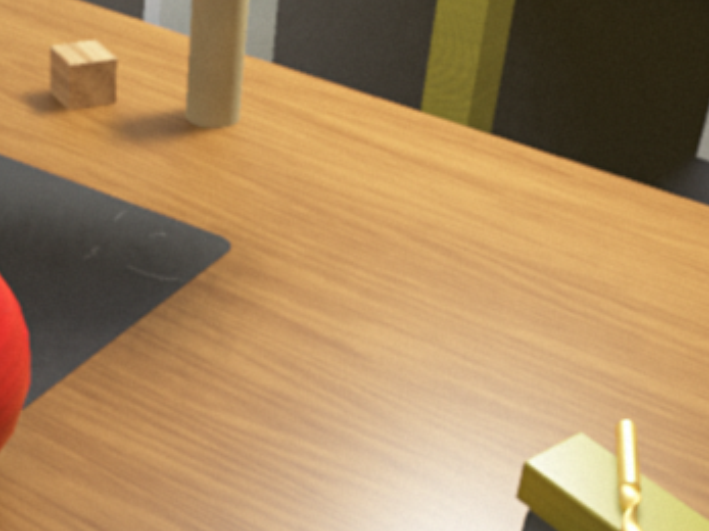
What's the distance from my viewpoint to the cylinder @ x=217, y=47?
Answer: 573mm
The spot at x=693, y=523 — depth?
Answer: 325mm
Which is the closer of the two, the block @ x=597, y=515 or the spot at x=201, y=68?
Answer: The block @ x=597, y=515
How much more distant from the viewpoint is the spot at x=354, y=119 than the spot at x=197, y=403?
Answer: 207mm
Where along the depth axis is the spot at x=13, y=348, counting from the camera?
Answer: 338mm
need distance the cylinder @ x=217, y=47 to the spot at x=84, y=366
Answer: 203mm
